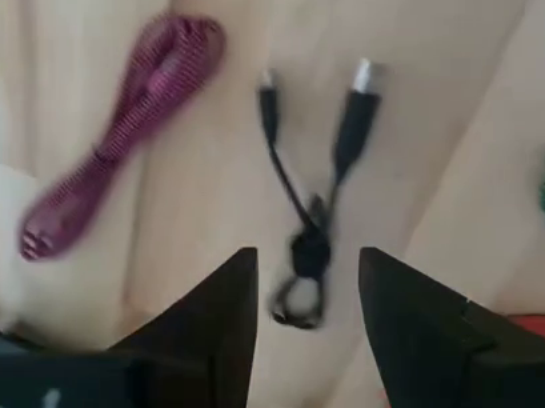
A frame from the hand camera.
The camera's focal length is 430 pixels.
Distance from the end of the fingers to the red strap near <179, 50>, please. About 12.3cm
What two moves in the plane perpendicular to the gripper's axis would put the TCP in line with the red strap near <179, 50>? 5.1cm left / 5.0cm up
